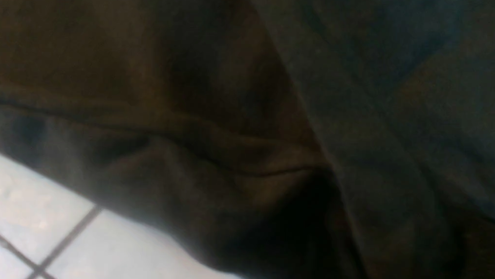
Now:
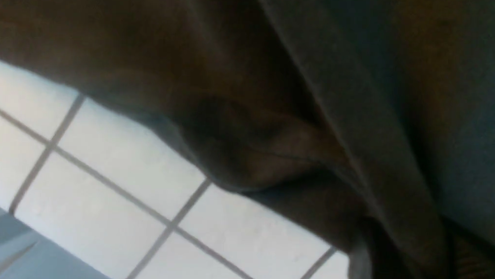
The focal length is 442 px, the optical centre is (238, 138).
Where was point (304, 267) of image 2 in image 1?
out of view
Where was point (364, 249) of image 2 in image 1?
on the gripper
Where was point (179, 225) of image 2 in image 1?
out of view
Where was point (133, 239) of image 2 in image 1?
out of view
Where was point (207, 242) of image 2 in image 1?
out of view
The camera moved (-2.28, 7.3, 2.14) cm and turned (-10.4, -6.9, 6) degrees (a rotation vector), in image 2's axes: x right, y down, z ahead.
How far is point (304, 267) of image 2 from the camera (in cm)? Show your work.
In image 1: out of view, so can't triangulate
Depth ≈ 15.8 cm
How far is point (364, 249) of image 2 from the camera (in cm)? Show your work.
In image 1: it moves with the camera, so can't triangulate
Depth ≈ 9.3 cm
